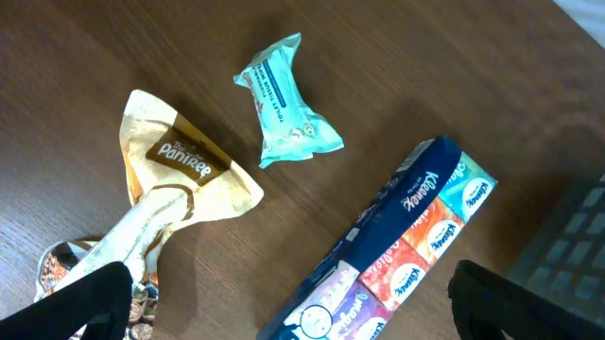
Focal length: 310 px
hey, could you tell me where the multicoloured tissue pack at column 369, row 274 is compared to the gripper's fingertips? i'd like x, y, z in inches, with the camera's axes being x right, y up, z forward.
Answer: (2.3, -2.2, 6.8)
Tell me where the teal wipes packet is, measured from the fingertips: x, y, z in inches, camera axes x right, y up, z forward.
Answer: (-0.1, 2.6, 7.4)
